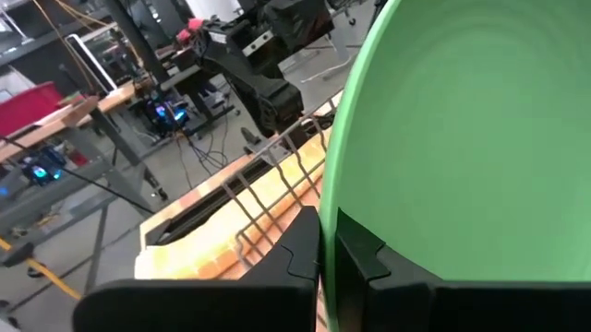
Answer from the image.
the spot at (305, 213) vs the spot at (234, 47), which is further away the spot at (234, 47)
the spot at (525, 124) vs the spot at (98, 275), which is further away the spot at (98, 275)
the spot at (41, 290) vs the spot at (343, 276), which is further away the spot at (41, 290)
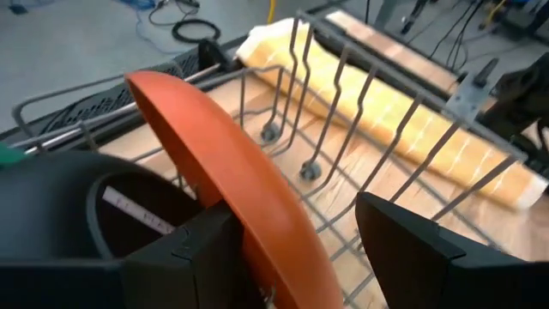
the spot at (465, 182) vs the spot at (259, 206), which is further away the spot at (465, 182)
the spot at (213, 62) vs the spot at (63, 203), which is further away the spot at (213, 62)
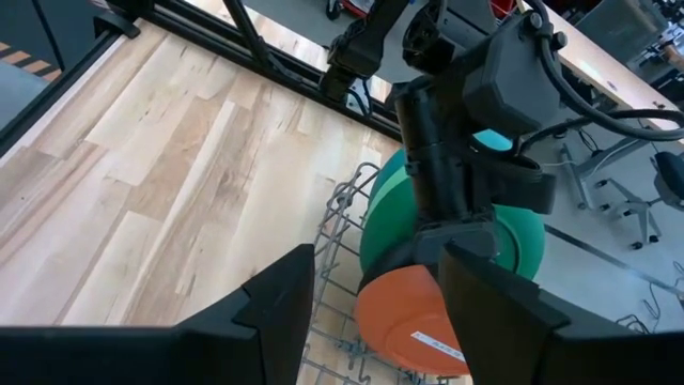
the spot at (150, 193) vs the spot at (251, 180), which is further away the spot at (251, 180)
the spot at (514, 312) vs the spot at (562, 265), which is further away the spot at (562, 265)
